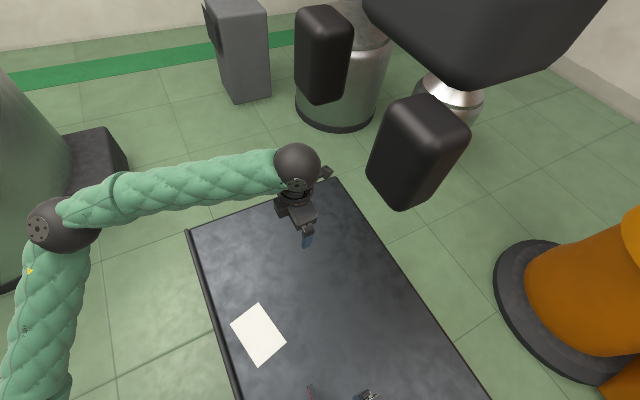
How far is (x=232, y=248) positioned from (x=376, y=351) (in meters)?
0.73

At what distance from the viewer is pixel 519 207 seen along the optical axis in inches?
103.91

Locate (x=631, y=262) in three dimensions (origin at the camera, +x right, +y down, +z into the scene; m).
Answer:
(1.604, 0.322, 1.451)

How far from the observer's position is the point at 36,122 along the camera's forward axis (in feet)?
5.63

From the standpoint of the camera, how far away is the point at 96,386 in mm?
1610

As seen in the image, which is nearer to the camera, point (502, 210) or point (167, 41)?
point (502, 210)

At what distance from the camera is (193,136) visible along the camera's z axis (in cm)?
278.0

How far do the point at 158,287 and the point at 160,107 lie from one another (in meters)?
1.97

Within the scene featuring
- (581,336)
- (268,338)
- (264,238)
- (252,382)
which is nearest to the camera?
(252,382)

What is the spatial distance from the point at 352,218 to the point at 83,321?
183.7 centimetres

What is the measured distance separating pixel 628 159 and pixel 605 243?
252.2 centimetres

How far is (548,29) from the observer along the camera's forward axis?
302 mm

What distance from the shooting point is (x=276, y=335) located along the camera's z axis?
107.0cm

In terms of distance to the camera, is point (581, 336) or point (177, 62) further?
point (177, 62)

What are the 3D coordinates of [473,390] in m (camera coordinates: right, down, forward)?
(0.560, 0.695, 1.029)

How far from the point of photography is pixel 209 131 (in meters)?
2.84

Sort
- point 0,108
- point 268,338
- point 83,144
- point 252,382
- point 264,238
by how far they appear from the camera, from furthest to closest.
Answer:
point 83,144 > point 0,108 > point 264,238 > point 268,338 > point 252,382

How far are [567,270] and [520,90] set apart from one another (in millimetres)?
3001

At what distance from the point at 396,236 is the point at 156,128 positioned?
2516mm

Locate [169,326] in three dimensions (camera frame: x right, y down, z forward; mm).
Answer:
(-970, 815, 1816)

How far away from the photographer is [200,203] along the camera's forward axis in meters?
0.53

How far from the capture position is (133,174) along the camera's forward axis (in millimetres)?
526

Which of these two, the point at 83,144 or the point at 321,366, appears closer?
the point at 321,366
